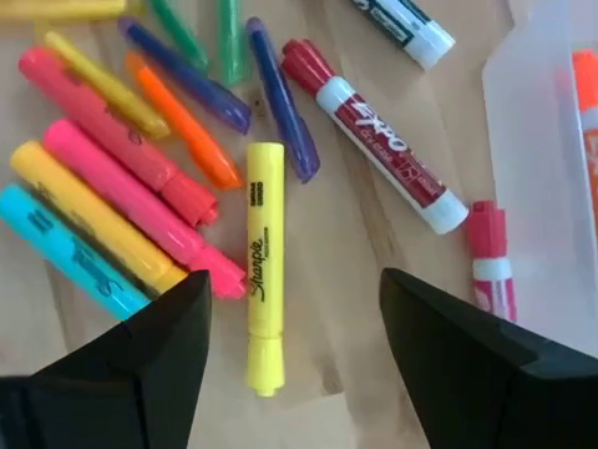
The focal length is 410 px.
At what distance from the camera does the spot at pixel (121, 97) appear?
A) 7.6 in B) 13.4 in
A) 7.6 in
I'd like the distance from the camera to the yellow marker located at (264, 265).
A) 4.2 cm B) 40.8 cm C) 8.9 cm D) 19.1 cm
D) 19.1 cm
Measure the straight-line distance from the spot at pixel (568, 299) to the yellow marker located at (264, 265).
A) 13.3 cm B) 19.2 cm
A) 13.3 cm
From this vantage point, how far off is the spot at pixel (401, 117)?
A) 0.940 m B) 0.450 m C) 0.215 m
C) 0.215 m
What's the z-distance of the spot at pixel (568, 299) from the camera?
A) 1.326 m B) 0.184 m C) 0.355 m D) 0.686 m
B) 0.184 m
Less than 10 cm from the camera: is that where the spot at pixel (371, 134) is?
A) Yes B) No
B) No
